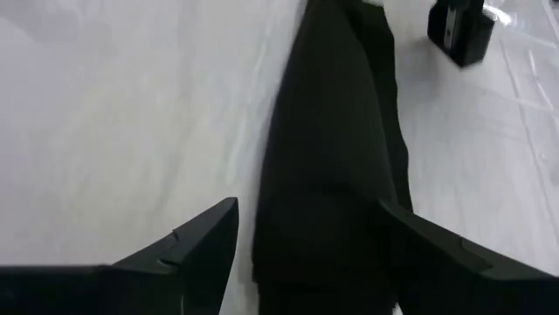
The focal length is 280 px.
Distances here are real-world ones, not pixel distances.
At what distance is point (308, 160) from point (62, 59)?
0.483 ft

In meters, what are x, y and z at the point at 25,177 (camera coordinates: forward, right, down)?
(0.126, -0.115, 0.008)

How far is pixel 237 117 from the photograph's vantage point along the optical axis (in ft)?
0.559

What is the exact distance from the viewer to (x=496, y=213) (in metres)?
0.202

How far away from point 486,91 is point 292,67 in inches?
8.02

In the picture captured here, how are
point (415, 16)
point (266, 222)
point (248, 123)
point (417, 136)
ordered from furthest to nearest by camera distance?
point (415, 16)
point (417, 136)
point (248, 123)
point (266, 222)

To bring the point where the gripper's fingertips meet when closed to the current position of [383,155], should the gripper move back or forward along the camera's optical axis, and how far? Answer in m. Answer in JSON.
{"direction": "forward", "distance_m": 0.034}

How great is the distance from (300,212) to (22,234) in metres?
0.118

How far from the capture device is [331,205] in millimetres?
123

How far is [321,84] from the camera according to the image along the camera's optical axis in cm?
16.2

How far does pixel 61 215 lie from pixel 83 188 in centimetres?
1.4

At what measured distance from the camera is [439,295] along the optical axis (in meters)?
0.068

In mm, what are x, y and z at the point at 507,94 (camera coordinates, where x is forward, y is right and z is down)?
(272, 221, -63)

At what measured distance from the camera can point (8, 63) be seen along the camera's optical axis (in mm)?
146

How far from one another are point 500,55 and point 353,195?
298 millimetres

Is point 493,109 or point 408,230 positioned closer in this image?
point 408,230

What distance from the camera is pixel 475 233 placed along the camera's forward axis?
189 millimetres

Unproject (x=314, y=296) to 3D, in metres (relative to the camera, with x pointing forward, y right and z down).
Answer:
(0.114, 0.014, 0.055)

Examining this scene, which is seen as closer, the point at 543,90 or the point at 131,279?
the point at 131,279

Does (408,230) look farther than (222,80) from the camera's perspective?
No

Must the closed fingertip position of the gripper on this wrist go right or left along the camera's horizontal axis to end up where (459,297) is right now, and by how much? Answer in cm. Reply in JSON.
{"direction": "right", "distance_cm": 2.9}

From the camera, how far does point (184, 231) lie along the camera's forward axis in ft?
0.241

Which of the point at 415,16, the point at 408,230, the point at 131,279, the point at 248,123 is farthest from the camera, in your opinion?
the point at 415,16

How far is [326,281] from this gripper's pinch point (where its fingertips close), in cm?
3.1

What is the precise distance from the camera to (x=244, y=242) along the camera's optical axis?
141 millimetres

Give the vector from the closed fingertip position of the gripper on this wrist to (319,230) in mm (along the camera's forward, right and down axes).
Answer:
(9, 6, 11)

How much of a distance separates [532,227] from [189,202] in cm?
24.5
